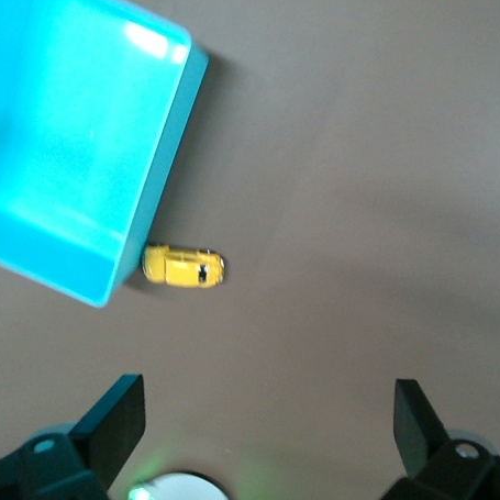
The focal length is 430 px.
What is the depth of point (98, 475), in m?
0.12
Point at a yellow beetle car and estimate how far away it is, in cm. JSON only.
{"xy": [184, 268], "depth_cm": 55.3}
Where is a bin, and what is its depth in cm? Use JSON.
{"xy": [52, 136], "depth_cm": 55.2}
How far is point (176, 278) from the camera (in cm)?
55.8
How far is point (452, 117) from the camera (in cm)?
51.0
